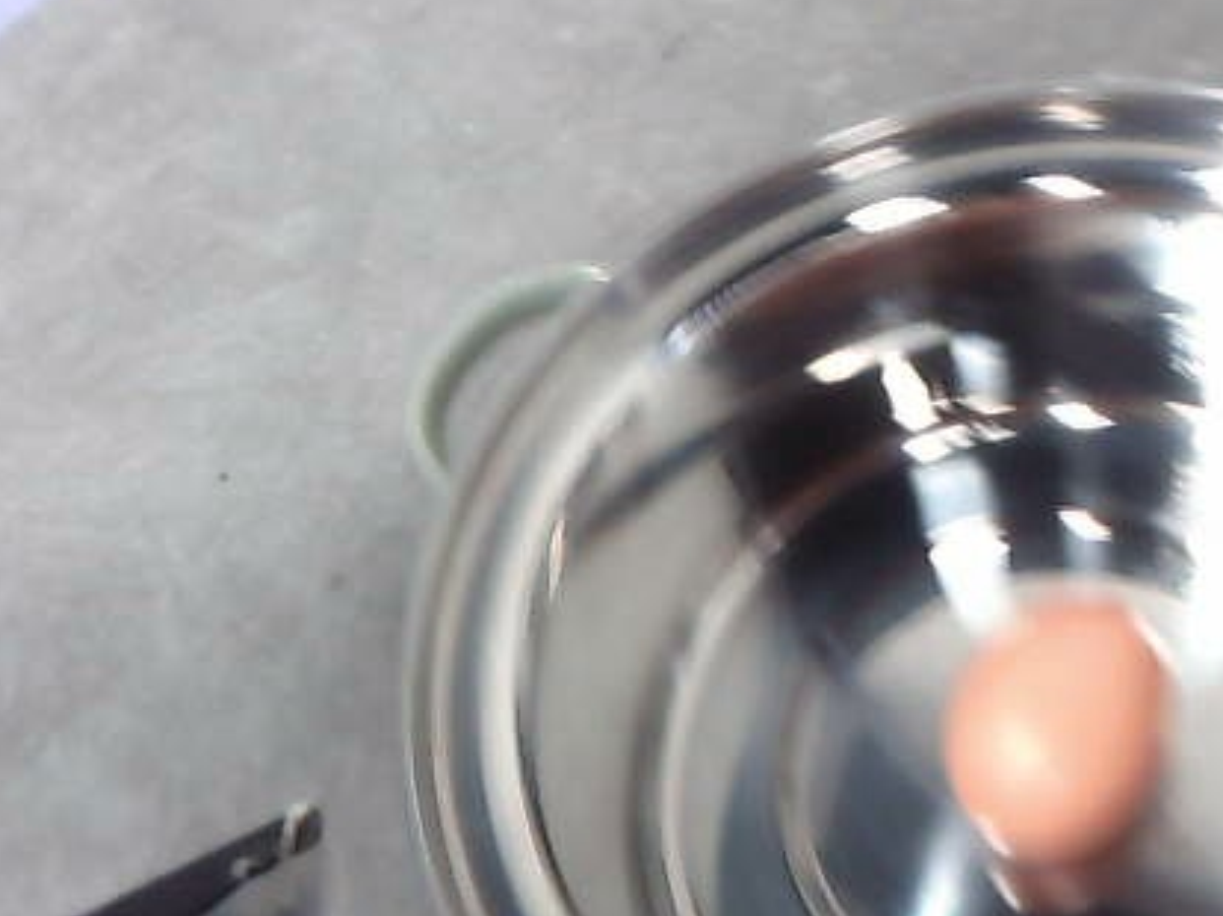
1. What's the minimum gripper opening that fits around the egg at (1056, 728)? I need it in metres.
0.045 m
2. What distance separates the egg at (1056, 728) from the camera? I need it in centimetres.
27.1 cm
